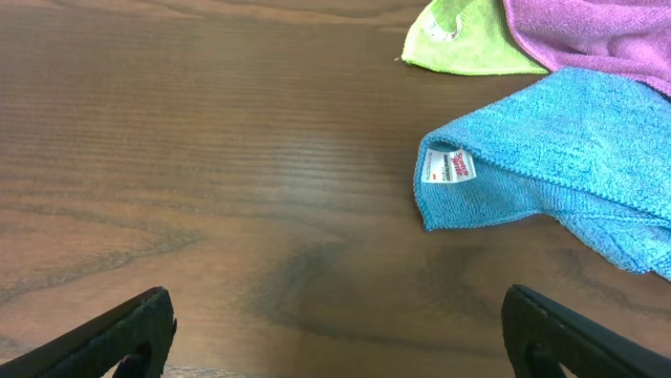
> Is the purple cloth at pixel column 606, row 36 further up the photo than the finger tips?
yes
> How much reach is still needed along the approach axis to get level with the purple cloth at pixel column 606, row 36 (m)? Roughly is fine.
0.18 metres
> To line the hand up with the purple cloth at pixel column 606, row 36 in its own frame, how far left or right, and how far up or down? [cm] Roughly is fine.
19 centimetres right, then 7 centimetres up
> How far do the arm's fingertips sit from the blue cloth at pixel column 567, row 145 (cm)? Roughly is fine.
18 centimetres
